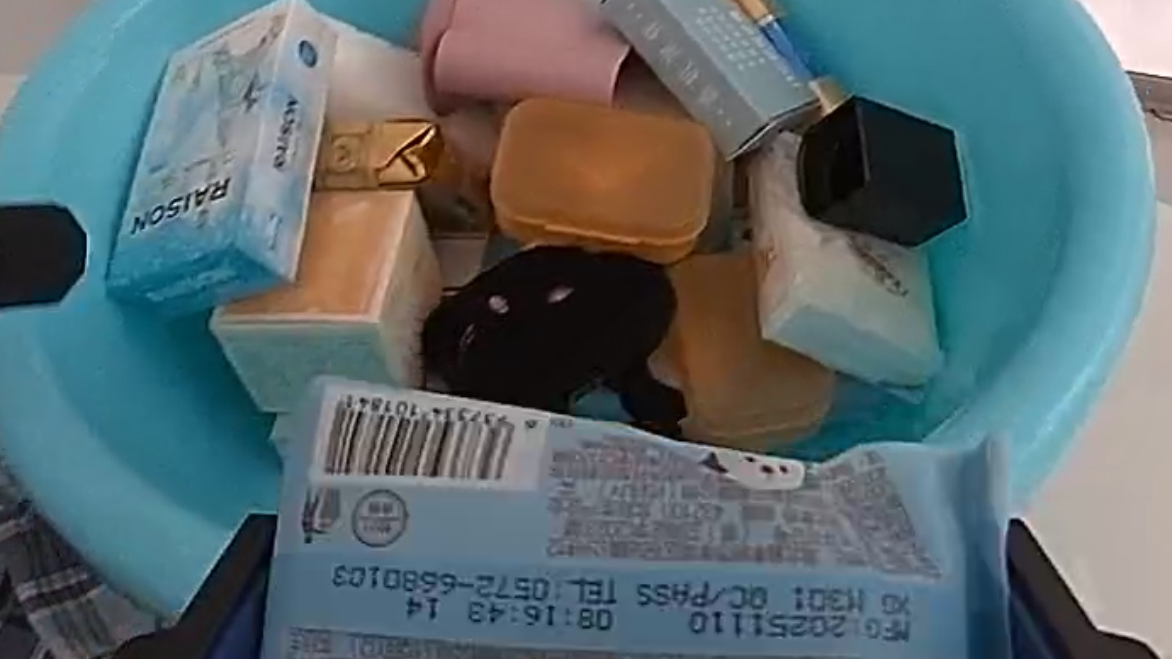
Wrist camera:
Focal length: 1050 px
### is there a blue tissue packet here
(yes/no)
yes

### Can you estimate how wide the black hexagonal box actually is? A rough figure will do. Reply in plain English. Write 'none' for anything that's not in the picture.
Maybe 5 cm.

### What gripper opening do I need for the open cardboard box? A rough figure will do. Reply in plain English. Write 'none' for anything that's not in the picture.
none

